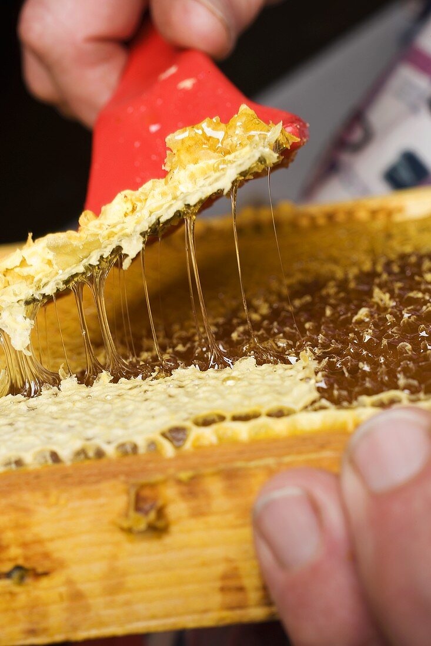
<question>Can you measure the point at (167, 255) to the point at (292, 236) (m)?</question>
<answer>0.038</answer>
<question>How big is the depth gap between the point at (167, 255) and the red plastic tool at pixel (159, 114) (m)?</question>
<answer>0.049</answer>
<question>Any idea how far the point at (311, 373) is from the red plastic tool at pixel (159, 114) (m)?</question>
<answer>0.073</answer>
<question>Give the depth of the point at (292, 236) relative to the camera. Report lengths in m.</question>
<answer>0.260</answer>
